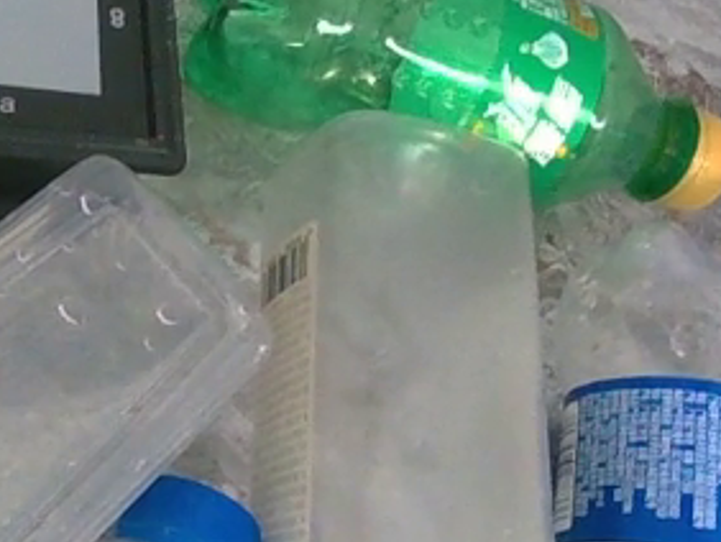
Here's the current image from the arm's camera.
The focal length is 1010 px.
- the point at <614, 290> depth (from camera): 27.2 centimeters
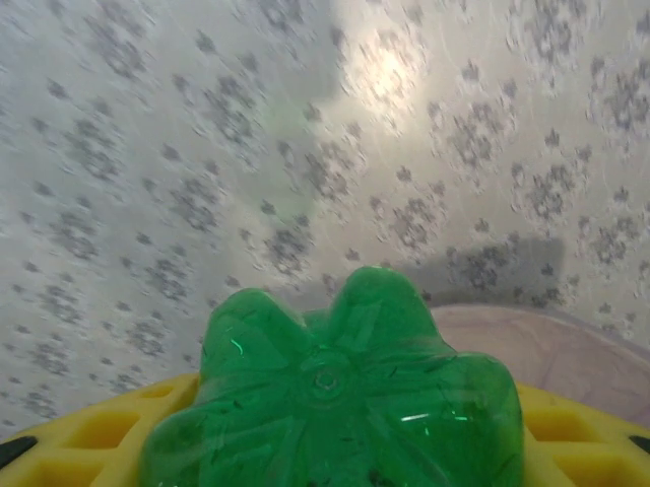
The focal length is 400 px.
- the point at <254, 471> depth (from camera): 5.6 centimeters
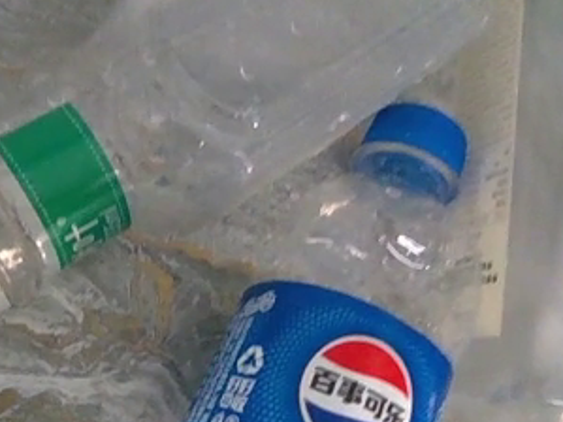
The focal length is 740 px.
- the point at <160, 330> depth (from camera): 20.3 centimeters
